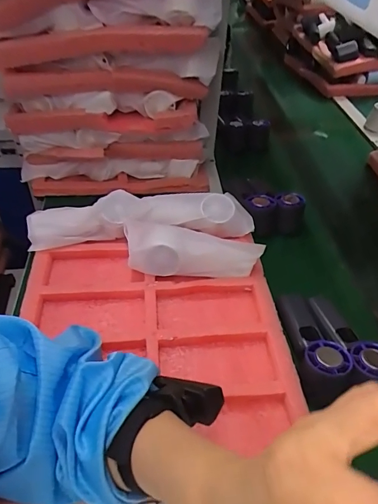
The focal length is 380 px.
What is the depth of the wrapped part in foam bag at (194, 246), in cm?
56.4
